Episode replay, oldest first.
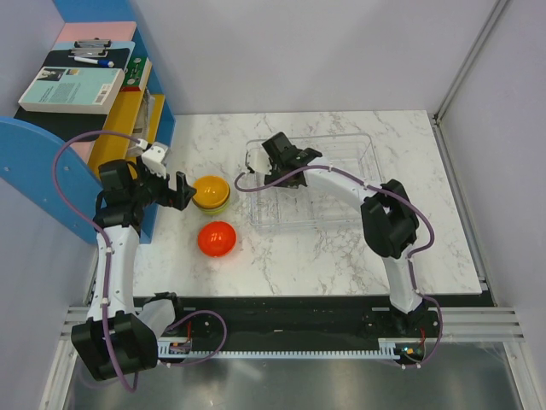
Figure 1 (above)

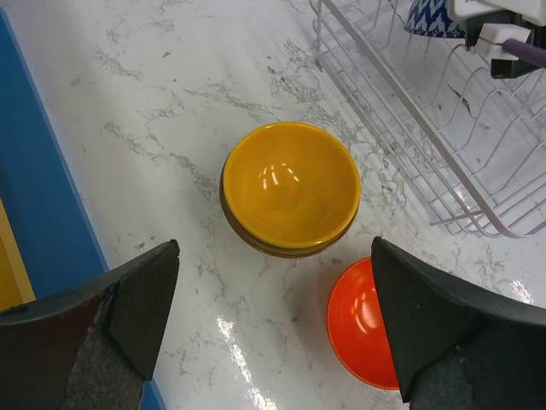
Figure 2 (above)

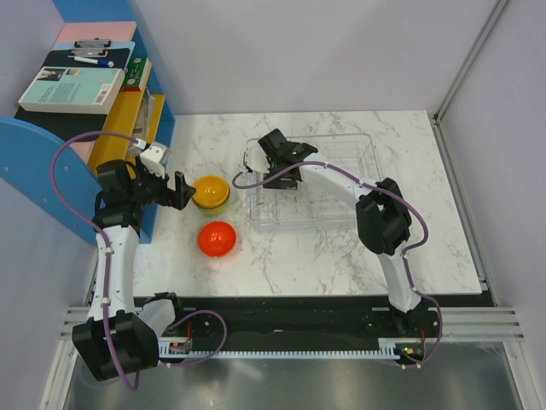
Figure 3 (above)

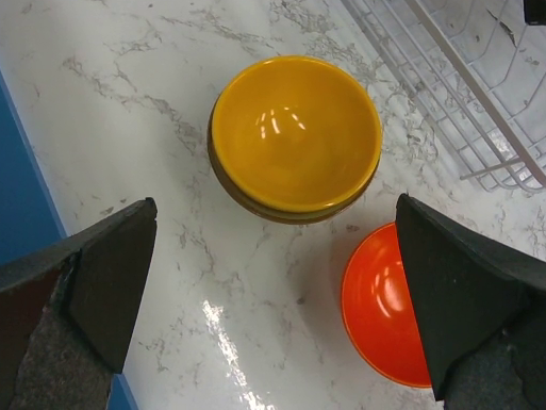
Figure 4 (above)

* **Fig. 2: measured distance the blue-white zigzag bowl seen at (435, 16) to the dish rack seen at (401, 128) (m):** 0.122
